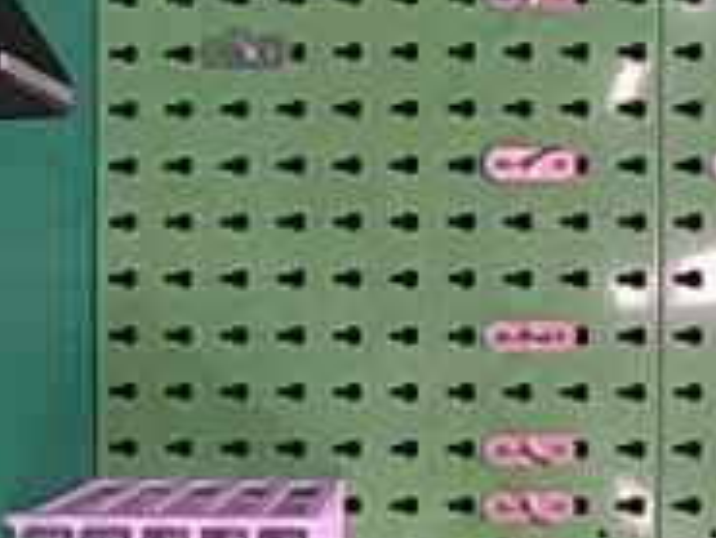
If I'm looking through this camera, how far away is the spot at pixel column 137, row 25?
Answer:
77.1 cm
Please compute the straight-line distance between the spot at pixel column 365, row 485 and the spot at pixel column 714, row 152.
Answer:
42.3 cm
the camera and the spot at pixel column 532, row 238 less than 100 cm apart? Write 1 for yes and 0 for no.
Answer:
1
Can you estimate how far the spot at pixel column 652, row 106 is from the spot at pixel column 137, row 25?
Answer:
45.9 cm
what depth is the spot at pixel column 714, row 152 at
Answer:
71.4 cm
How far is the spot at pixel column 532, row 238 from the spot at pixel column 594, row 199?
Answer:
6.4 cm
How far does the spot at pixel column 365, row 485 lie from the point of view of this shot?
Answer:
72.6 cm
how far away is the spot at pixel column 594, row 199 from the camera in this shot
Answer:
72.2 cm
